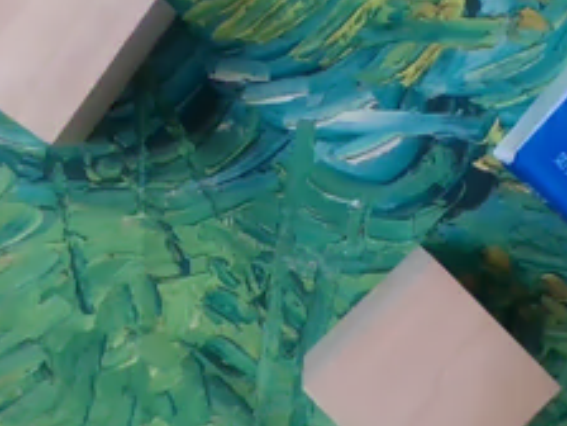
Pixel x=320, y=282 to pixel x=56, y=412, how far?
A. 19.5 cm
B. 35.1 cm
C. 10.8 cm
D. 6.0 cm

C.

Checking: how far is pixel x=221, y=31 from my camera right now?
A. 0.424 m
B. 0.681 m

A.

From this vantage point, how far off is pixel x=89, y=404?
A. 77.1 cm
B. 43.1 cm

B.

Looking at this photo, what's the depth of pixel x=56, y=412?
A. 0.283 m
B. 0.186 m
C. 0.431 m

C.

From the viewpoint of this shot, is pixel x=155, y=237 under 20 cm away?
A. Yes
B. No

B.

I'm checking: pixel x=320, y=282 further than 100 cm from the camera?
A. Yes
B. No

B.

